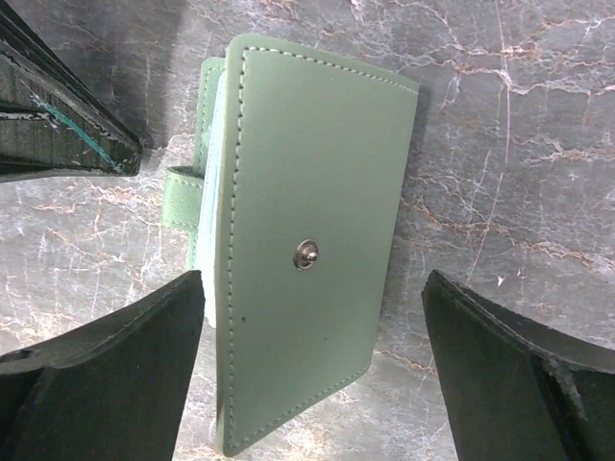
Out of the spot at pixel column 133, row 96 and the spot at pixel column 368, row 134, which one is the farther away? The spot at pixel column 133, row 96 sits farther back.
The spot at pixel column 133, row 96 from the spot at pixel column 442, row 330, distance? I'd say 146 millimetres.
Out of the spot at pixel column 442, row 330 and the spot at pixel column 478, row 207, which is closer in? I'd say the spot at pixel column 442, row 330.
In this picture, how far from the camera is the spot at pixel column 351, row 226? Maybe 127 millimetres.
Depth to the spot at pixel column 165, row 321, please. It's 106 millimetres away.
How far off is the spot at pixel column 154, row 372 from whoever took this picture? Around 99 millimetres.
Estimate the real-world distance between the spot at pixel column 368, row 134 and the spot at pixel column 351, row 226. Approximately 28 millimetres.
